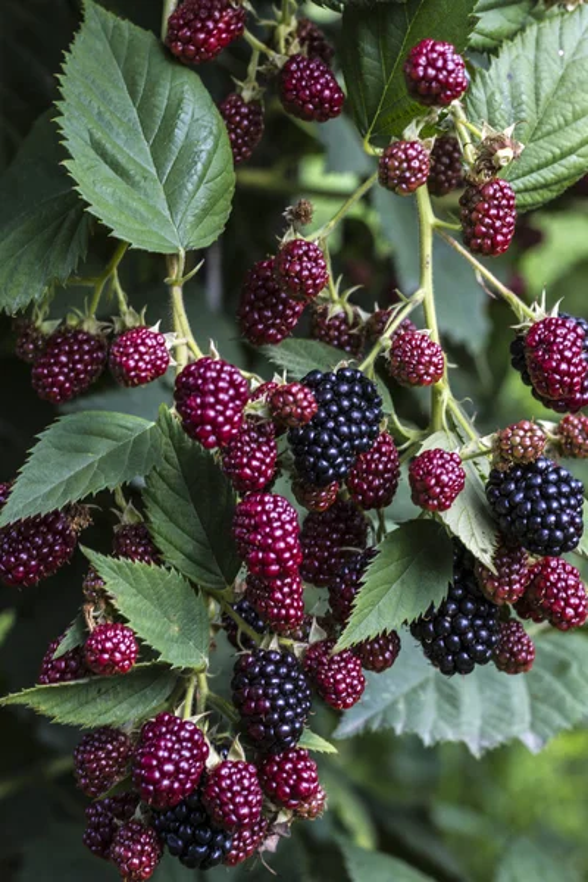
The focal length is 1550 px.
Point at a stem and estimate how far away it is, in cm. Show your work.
Pixel: (491, 280)
Edges: (438, 230), (532, 319)
Apparent size = √((532 − 438)² + (319 − 230)²) = 129 px
Physical size ≈ 2.9 cm
Depth = focal length × physical size / apparent size = 1550 × 2.9 / 129 = 34.8 cm
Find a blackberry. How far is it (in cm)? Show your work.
Pixel: (335, 425)
Edges: (312, 484), (359, 371)
Apparent size = √((359 − 312)² + (484 − 371)²) = 122 px
Physical size ≈ 2.6 cm
Depth = focal length × physical size / apparent size = 1550 × 2.6 / 122 = 33.0 cm
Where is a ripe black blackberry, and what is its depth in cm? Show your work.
Pixel: (459, 626)
Edges: (447, 675), (472, 571)
Apparent size = √((472 − 447)² + (675 − 571)²) = 107 px
Physical size ≈ 2.3 cm
Depth = focal length × physical size / apparent size = 1550 × 2.3 / 107 = 33.3 cm
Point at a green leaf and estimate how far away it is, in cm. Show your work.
Pixel: (191, 509)
Edges: (165, 407), (213, 587)
Apparent size = √((213 − 165)² + (587 − 407)²) = 186 px
Physical size ≈ 4.1 cm
Depth = focal length × physical size / apparent size = 1550 × 4.1 / 186 = 34.2 cm
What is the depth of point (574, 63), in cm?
36.7
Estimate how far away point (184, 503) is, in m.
0.338
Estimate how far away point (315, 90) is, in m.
0.363
